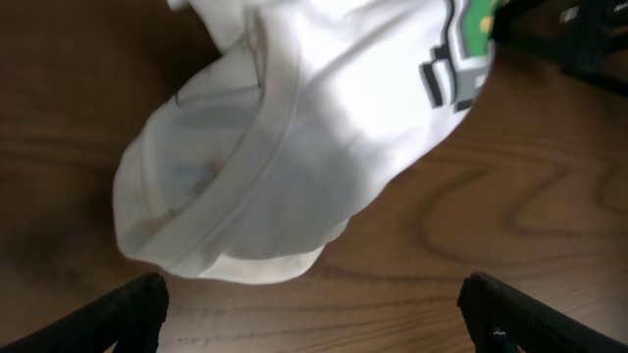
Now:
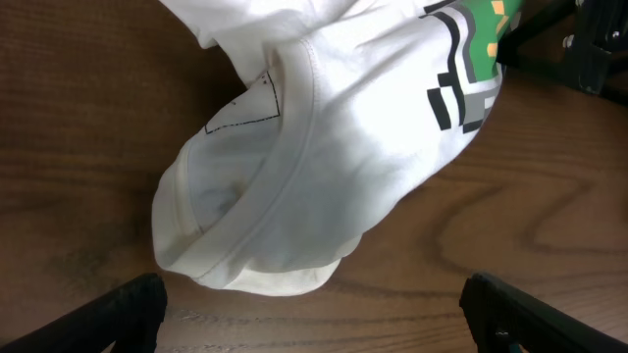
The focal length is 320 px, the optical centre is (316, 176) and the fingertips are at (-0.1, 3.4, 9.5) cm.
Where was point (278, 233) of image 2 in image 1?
[259, 217]
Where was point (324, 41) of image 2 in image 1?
[310, 6]
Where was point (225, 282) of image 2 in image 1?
[199, 271]
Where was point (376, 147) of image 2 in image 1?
[366, 124]
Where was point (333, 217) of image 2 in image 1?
[319, 199]
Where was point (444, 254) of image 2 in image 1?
[429, 238]
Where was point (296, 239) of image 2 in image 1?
[280, 224]
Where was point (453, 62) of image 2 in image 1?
[447, 35]
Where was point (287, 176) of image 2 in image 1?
[270, 153]
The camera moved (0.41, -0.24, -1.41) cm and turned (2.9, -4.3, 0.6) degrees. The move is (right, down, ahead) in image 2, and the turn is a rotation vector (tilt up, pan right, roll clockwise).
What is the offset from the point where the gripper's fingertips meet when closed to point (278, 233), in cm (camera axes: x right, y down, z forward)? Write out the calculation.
In image 1: (259, 217)
Lens distortion: small
Corrected for the turn = (259, 217) rotated by (-2.9, 4.3, -0.6) degrees = (284, 234)
Parallax in x = 284 - 278 = 6 px, too small to triangulate
Estimated depth: about 14.7 cm
Right of the camera = (x - centre x) * depth / focal length = (278 - 316) * 14.7 / 320 = -1.7 cm
Down from the camera = (y - centre y) * depth / focal length = (233 - 176) * 14.7 / 320 = 2.6 cm
Offset = (right, down, depth) - fingertips = (-1.7, 2.6, 14.7) - (-0.1, 3.4, 9.5) = (-1.6, -0.8, 5.2) cm
Between the fingers? no
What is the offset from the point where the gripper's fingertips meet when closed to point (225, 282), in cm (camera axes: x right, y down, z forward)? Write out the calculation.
In image 1: (199, 271)
Lens distortion: small
Corrected for the turn = (199, 271) rotated by (-2.9, 4.3, -0.6) degrees = (225, 287)
Parallax in y = 287 - 282 = 5 px, too small to triangulate
Estimated depth: about 15.3 cm
Right of the camera = (x - centre x) * depth / focal length = (225 - 316) * 15.3 / 320 = -4.4 cm
Down from the camera = (y - centre y) * depth / focal length = (282 - 176) * 15.3 / 320 = 5.1 cm
Offset = (right, down, depth) - fingertips = (-4.4, 5.1, 15.3) - (-0.1, 3.4, 9.5) = (-4.3, 1.7, 5.8) cm
Between the fingers? no
